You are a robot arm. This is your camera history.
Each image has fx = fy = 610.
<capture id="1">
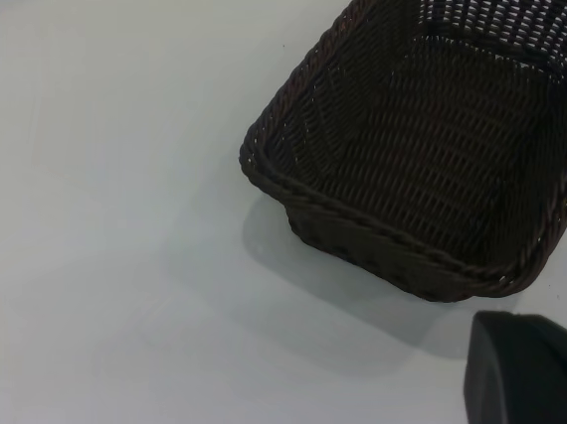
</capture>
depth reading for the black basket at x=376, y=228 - 40.2 centimeters
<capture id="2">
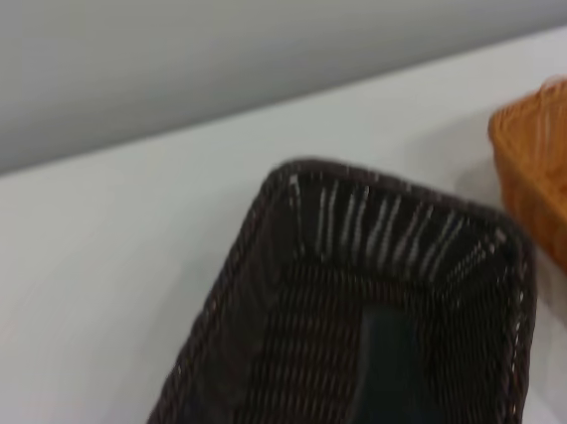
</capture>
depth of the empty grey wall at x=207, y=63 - 68.9 centimeters
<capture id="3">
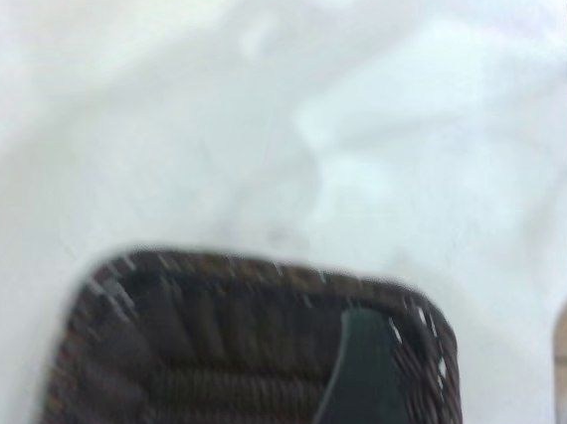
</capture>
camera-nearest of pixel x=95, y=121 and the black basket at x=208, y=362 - the black basket at x=208, y=362
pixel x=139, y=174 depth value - 50.1 centimeters
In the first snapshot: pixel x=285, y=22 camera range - 65.0 centimeters
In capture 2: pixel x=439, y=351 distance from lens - 51.2 centimeters
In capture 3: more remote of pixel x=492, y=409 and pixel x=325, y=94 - pixel x=325, y=94
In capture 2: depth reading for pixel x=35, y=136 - 67.7 centimeters
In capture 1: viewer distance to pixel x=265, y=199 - 53.0 centimeters
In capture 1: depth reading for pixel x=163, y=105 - 59.7 centimeters
